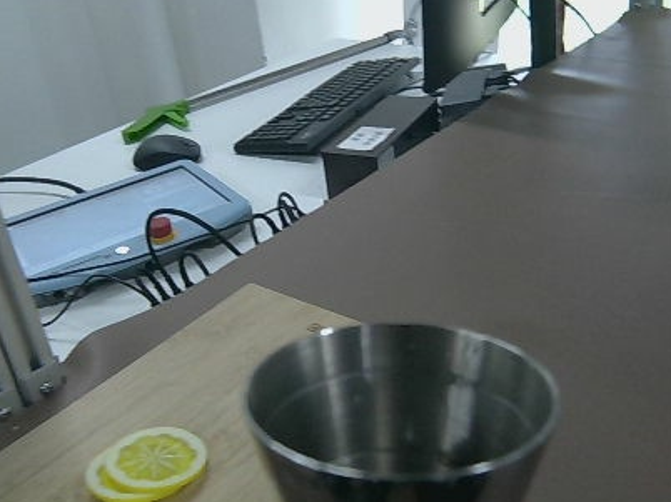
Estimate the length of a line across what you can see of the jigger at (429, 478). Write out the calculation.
True span ≈ 3.7 cm
Edge pixels: (274, 478), (529, 478)
Apparent span = 529 - 274 = 255 px
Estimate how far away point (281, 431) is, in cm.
13.1
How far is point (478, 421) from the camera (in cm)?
13.9
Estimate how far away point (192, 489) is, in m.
0.414
